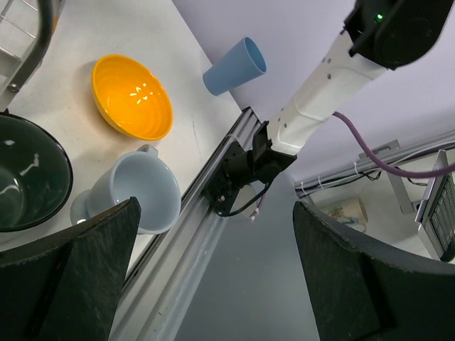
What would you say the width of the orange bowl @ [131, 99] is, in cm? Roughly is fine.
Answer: About 12 cm.
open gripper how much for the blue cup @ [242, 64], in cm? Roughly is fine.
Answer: I'd say 7 cm.
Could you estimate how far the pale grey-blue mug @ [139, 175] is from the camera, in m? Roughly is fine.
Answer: 0.31 m from the camera.
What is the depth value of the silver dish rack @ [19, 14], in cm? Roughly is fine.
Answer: I'd estimate 34 cm.
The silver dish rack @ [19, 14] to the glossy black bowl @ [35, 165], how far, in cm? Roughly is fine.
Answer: My estimate is 23 cm.
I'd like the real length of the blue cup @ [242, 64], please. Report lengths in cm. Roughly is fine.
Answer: About 14 cm.
